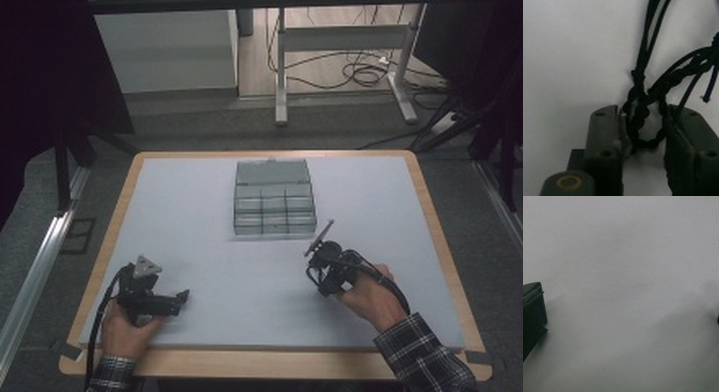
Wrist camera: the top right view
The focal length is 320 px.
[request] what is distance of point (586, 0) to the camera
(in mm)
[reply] The depth is 109 mm.
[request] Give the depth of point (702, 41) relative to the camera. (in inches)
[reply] It's about 4.3 in away.
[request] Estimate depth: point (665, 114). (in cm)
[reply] Maybe 10.2 cm.
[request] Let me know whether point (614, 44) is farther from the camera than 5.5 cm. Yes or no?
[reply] Yes
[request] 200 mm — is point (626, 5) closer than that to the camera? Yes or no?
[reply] Yes
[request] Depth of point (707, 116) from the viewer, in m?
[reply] The camera is 0.111 m from point (707, 116).
